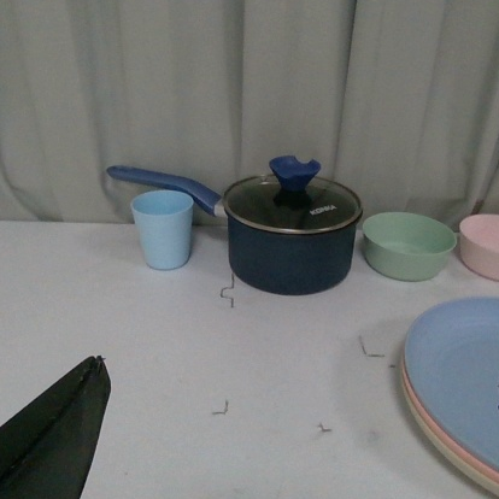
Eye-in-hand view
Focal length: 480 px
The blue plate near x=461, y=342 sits 435 mm from the gripper's fingertips.
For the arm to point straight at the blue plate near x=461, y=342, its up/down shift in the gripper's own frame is 244 mm down.
